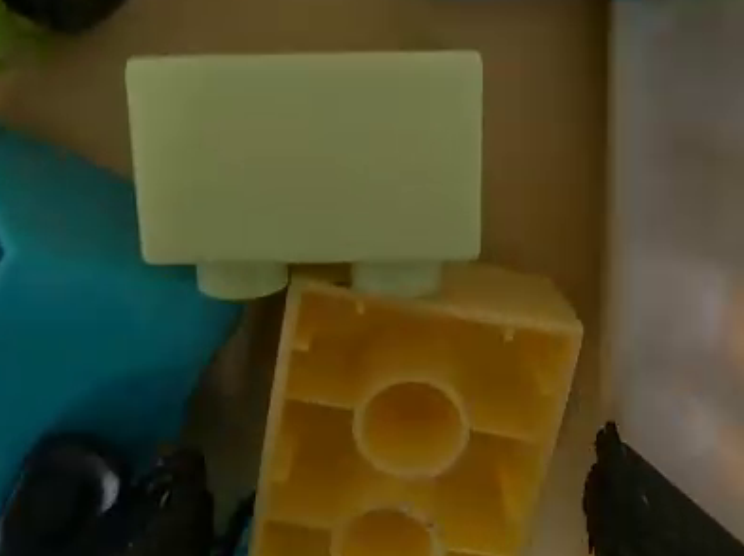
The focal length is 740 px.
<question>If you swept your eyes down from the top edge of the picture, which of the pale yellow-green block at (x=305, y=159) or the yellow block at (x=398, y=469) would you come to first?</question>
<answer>the pale yellow-green block</answer>
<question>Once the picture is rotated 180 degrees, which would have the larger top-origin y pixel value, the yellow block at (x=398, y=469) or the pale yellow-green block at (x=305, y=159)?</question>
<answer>the pale yellow-green block</answer>
